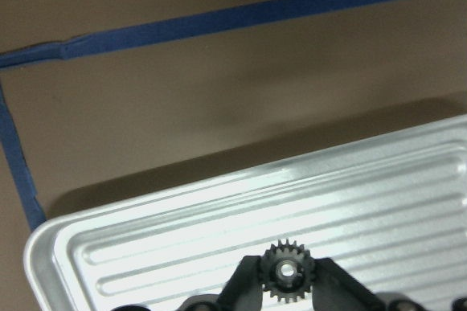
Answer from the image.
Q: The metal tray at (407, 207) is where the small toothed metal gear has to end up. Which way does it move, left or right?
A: Right
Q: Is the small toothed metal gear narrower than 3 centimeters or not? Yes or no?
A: Yes
